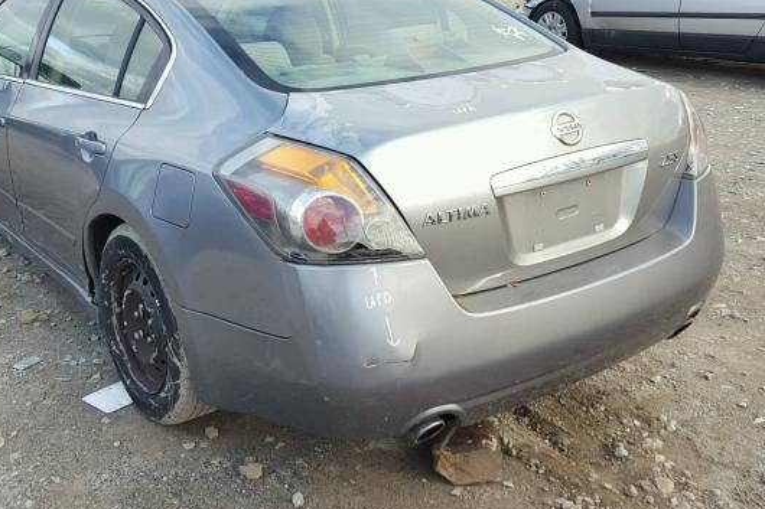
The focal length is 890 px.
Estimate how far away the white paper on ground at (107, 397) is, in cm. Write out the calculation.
Endpoints: (85, 403), (124, 386)
Real span: about 15.2 cm
Span in pixels = sqrt((124 - 85)^2 + (403 - 386)^2) = 43 px
Depth = focal length * real span / span in pixels = 890 * 15.2 / 43 = 314.6 cm
